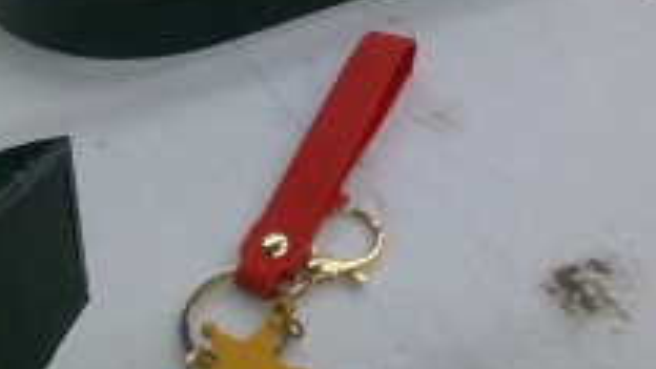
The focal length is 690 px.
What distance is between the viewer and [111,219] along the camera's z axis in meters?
0.202

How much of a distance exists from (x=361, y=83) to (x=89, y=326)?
11.1cm

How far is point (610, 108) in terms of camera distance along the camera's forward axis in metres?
0.239

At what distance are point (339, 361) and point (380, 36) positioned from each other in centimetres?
11.4

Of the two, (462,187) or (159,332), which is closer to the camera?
(159,332)

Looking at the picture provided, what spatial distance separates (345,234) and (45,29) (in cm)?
13.4

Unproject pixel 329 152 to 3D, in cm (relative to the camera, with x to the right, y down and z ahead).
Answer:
(0.0, -1.0, 20.9)

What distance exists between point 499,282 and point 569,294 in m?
0.019

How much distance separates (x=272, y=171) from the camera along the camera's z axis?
216 millimetres

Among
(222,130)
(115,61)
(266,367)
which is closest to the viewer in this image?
(266,367)

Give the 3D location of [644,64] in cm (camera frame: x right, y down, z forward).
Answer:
(11.9, -4.5, 25.5)

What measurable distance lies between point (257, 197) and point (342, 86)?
4.7 centimetres

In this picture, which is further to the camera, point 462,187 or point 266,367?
point 462,187

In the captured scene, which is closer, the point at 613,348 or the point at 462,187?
the point at 613,348

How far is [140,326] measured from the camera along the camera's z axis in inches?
7.16

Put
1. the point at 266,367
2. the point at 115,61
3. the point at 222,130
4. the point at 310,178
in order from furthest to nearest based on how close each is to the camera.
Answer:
the point at 115,61
the point at 222,130
the point at 310,178
the point at 266,367

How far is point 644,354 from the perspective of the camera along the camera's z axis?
182mm

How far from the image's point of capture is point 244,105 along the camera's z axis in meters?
0.235

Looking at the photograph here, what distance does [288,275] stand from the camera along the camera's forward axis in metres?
0.188

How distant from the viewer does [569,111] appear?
237 mm

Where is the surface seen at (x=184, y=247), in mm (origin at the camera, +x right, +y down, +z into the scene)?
(-41, 18, 198)

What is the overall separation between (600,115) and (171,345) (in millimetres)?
161

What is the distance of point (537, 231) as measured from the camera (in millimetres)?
205
